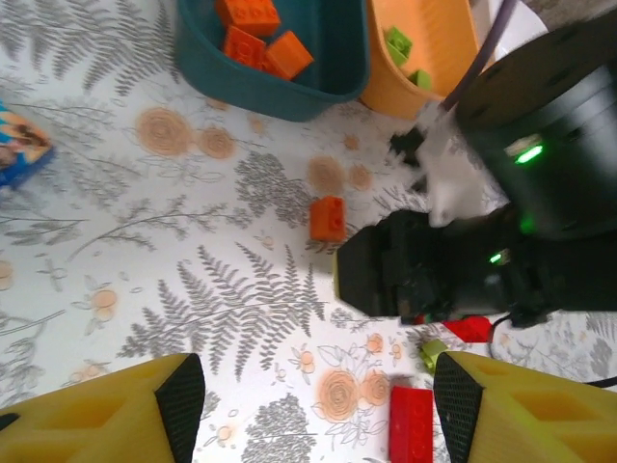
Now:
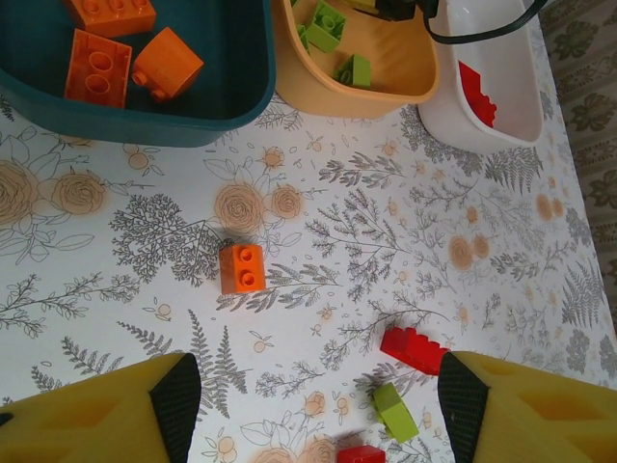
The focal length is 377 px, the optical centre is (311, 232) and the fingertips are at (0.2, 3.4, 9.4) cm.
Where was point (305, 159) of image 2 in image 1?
[374, 147]
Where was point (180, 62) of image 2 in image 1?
[295, 56]
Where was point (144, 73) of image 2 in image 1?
[269, 62]
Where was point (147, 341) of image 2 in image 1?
[255, 262]
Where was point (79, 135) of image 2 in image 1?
[222, 98]
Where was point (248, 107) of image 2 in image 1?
[347, 89]
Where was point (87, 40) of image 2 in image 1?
[236, 34]
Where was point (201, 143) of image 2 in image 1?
[303, 118]
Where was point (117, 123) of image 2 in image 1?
[251, 87]
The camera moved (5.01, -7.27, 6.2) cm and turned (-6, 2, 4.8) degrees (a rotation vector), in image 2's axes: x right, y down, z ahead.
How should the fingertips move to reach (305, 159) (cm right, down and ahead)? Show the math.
Match in image 1: (374, 147)
Lens distortion: small
Without the rotation = (374, 147) rotated by (6, -2, -4.8) degrees = (353, 100)
Shift in y = 100 − 159 = -59 px
Pixels from centre = 100 − 232 = -132 px
Depth = (focal length × move down − pixels from centre × move ahead) / shift = (377 × (-7.27) − (-132) × 6.2) / (-59) = (-2740.79 − (-818.4)) / (-59) = -1922.39 / (-59) = 32.6 cm
Right of the camera = (x − centre x) × depth / focal length = (305 − 311) × 32.6 / 377 = -0.5 cm
Down from the camera = (y − centre y) × depth / focal length = (159 − 232) × 32.6 / 377 = -6.3 cm
Offset = (right, down, depth) − fingertips = (-0.5, -6.3, 32.6) − (0.2, 3.4, 9.4) = (-0.7, -9.7, 23.2) cm
Between the fingers? no
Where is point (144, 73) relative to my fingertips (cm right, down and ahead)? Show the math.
Match in image 1: (269, 62)
Lens distortion: small
Without the rotation = (269, 62) rotated by (6, -2, -4.8) degrees = (236, 16)
Shift in x = 236 − 144 = 92 px
Pixels from centre = 236 − 311 = -75 px
Depth = (focal length × move right − pixels from centre × move ahead) / shift = (377 × 5.01 − (-75) × 6.2) / 92 = (1888.77 − (-465)) / 92 = 2353.77 / 92 = 25.6 cm
Right of the camera ≈ -11.6 cm
Down from the camera ≈ -10.9 cm
Offset = (right, down, depth) − fingertips = (-11.6, -10.9, 25.6) − (0.2, 3.4, 9.4) = (-11.8, -14.3, 16.2) cm
Between the fingers? no
